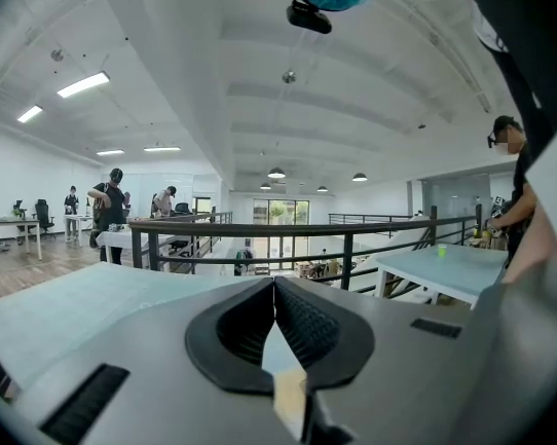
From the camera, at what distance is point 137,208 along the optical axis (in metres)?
4.240

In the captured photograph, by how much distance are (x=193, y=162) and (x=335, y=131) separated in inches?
190.98

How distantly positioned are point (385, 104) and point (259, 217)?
18.171ft

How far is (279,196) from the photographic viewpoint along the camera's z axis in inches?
247.37

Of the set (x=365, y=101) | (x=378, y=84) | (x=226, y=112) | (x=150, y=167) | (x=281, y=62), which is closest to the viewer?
(x=281, y=62)

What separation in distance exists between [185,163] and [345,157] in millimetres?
6205

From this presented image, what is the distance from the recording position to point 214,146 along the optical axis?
2.614m

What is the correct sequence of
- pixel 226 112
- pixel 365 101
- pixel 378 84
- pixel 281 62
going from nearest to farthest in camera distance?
pixel 281 62 → pixel 378 84 → pixel 365 101 → pixel 226 112

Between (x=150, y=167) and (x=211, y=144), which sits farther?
(x=150, y=167)

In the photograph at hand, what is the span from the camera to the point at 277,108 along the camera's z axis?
10.439 ft

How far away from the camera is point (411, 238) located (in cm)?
293.2

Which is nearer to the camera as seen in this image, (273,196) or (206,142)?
(206,142)

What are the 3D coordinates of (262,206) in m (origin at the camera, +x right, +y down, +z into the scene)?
(-0.642, -0.661, 6.179)

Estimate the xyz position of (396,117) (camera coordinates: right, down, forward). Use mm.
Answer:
(3280, -2760, 3086)

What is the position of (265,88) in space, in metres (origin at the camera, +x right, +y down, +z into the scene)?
(-0.248, -2.755, 2.515)

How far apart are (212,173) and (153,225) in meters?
4.525

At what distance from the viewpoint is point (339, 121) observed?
11.885 ft

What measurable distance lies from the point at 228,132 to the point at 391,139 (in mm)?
5357

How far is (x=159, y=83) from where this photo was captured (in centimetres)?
78.8

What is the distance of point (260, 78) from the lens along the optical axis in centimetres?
221.8

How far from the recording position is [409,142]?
383.3cm

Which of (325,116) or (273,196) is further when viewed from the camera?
(273,196)

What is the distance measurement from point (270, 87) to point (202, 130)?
1.888m
